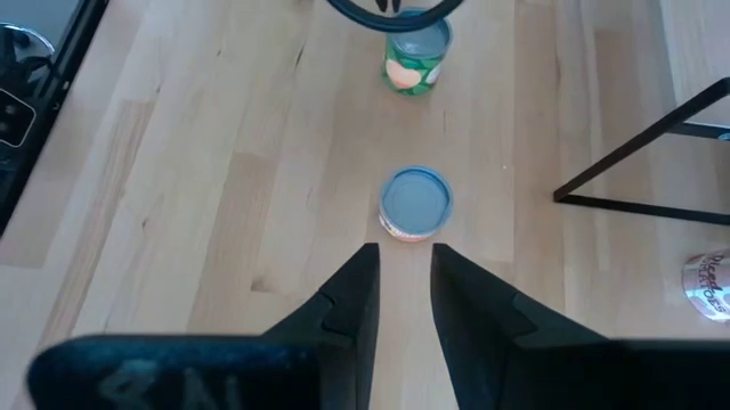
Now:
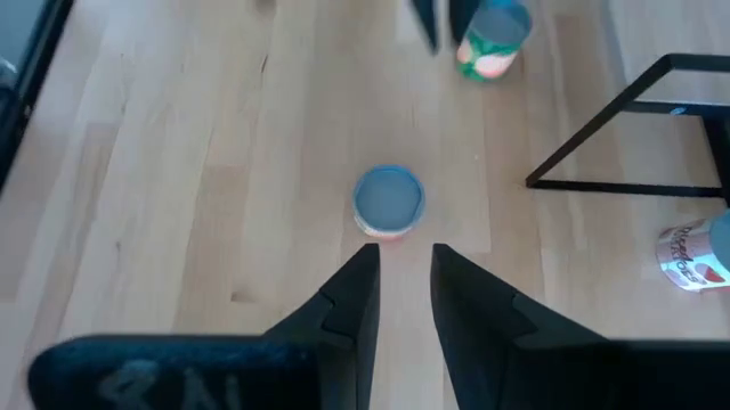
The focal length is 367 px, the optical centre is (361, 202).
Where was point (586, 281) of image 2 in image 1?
[608, 302]
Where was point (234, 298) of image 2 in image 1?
[254, 288]
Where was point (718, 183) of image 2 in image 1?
out of view
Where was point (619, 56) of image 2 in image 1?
[670, 76]
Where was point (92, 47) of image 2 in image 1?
[133, 26]
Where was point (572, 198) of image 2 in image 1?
[599, 216]
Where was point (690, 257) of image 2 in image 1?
[719, 287]
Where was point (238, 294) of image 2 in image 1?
[259, 284]
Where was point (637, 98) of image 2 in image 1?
[687, 120]
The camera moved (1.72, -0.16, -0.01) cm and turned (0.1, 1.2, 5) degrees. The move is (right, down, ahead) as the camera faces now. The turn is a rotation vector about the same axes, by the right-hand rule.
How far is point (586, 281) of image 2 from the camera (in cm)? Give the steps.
In image 1: (608, 302)
Lens distortion: small
Without the rotation = (608, 302) rotated by (-0.1, -1.2, -5) degrees = (605, 280)
Parallax in x = 605 - 586 = 19 px
Pixels from centre = 605 - 361 = 244 px
Depth = (focal length · move right - pixels from centre · move ahead) / parallax = (367 · 1.72 - 244 · (-0.01)) / 19 = (631.24 - (-2.44)) / 19 = 633.68 / 19 = 33.4 cm
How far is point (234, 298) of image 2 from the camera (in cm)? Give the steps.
In image 1: (254, 288)
Lens distortion: small
Without the rotation = (254, 288) rotated by (-0.1, -1.2, -5) degrees = (254, 299)
Parallax in x = 254 - 234 = 20 px
Pixels from centre = 254 - 361 = -107 px
Depth = (focal length · move right - pixels from centre · move ahead) / parallax = (367 · 1.72 - (-107) · (-0.01)) / 20 = (631.24 - 1.07) / 20 = 630.17 / 20 = 31.5 cm
